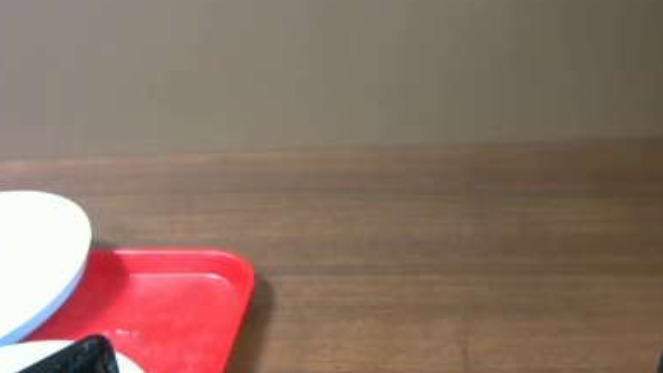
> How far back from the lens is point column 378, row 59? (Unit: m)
roughly 0.587 m
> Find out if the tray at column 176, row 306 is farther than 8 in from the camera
yes
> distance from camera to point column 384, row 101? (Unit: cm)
roughly 60.9 cm
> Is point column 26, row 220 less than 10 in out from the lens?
no
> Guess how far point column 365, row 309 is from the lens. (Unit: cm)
roughly 39.0 cm
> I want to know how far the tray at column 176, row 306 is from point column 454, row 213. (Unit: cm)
roughly 24.1 cm
